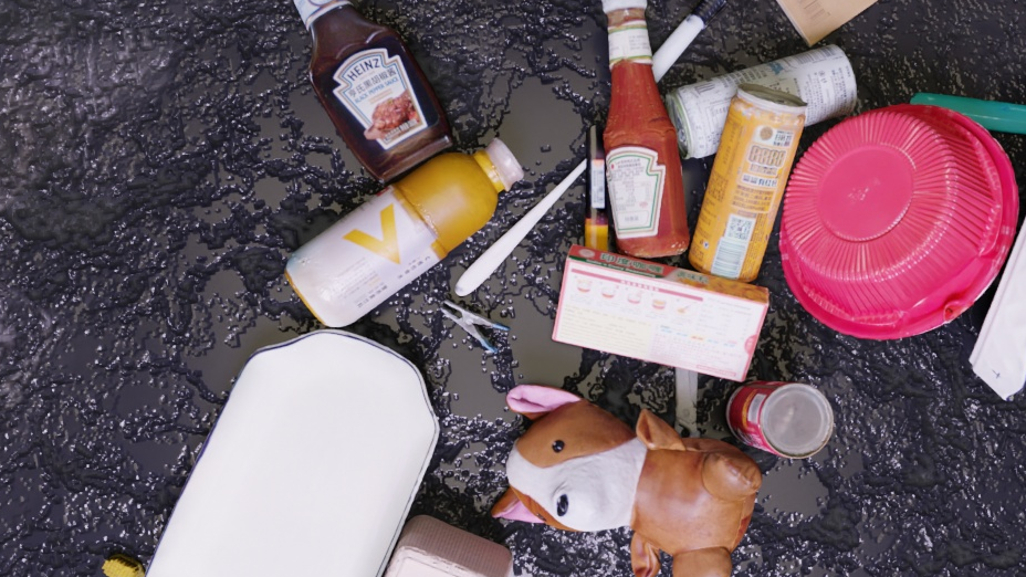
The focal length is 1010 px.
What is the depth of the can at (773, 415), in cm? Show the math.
Edges: (726, 420), (834, 420)
Physical size ~ 8.2 cm
Size in pixels = 834 - 726 = 108 px
Distance from the camera = focal length * physical size / size in pixels = 1010 * 8.2 / 108 = 76.7 cm
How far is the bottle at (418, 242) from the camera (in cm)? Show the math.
Edges: (303, 302), (513, 153)
Physical size ~ 19.5 cm
Size in pixels = sqrt((513 - 303)**2 + (302 - 153)**2) = 257 px
Distance from the camera = focal length * physical size / size in pixels = 1010 * 19.5 / 257 = 76.6 cm
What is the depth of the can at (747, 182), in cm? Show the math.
Edges: (773, 89), (718, 276)
Physical size ~ 15.1 cm
Size in pixels = sqrt((773 - 718)**2 + (276 - 89)**2) = 195 px
Distance from the camera = focal length * physical size / size in pixels = 1010 * 15.1 / 195 = 78.2 cm
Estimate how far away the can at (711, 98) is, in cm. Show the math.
Edges: (674, 127), (854, 73)
Physical size ~ 15.1 cm
Size in pixels = sqrt((854 - 674)**2 + (127 - 73)**2) = 188 px
Distance from the camera = focal length * physical size / size in pixels = 1010 * 15.1 / 188 = 81.1 cm
